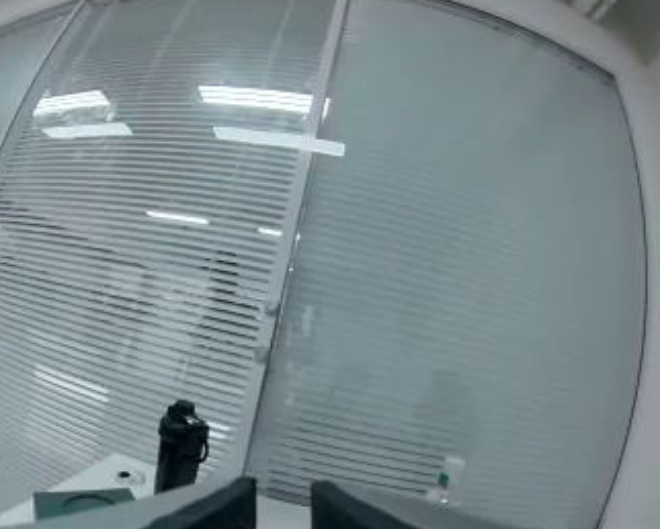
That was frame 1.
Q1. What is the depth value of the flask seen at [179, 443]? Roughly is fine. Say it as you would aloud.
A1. Four hundred three millimetres.

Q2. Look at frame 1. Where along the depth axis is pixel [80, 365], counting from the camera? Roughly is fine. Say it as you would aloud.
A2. Six hundred thirteen millimetres.

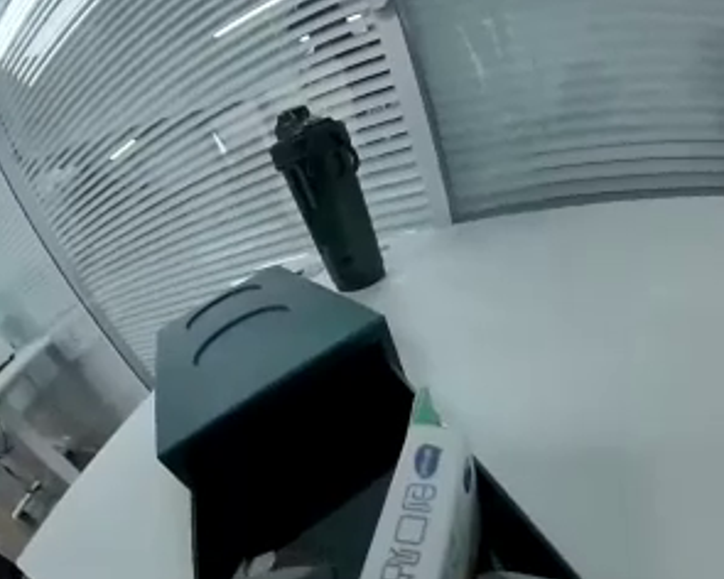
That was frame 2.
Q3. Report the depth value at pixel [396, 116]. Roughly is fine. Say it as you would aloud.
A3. Five hundred fifty-five millimetres.

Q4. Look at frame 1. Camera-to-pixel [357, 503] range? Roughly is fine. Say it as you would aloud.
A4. Seventy-eight millimetres.

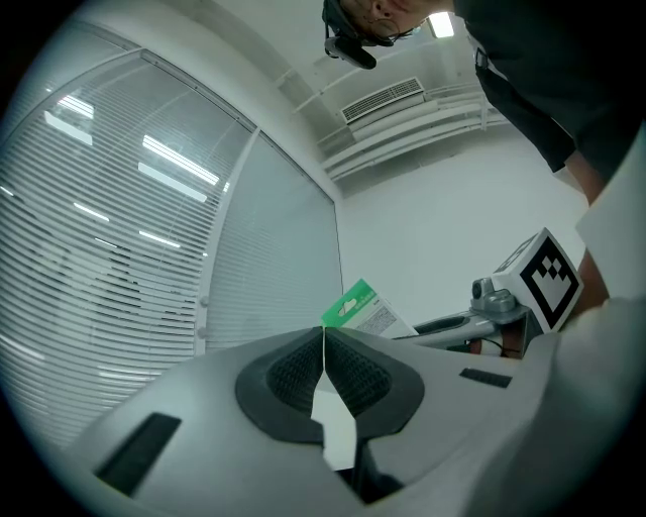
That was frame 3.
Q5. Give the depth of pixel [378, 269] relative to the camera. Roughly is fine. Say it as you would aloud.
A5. One thousand four hundred thirty-six millimetres.

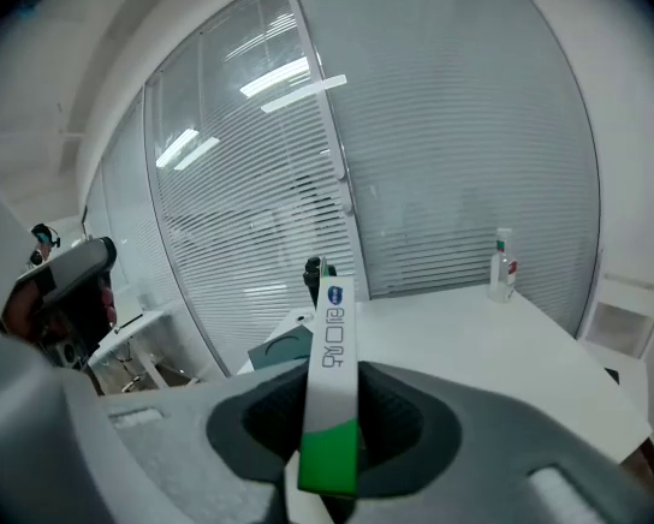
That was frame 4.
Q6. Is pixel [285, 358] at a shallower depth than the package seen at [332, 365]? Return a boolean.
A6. False

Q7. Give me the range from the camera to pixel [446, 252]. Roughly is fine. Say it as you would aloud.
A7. Five hundred forty-five millimetres.

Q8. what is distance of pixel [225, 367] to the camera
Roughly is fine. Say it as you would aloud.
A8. One thousand one hundred four millimetres.

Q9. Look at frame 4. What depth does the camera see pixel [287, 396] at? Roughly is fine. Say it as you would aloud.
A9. Sixty-eight millimetres.

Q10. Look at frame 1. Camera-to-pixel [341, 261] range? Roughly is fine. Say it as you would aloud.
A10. Seven hundred thirty-one millimetres.

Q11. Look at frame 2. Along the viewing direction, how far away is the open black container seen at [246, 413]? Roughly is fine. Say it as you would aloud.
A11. One hundred eighty-eight millimetres.

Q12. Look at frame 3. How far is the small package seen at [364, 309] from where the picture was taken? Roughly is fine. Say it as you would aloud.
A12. One hundred forty-nine millimetres.

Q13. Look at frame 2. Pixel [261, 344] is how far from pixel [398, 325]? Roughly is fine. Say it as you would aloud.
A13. One hundred forty-eight millimetres.

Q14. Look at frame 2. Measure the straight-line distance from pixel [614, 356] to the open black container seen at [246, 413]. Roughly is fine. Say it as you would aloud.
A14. Two hundred thirty-nine millimetres.

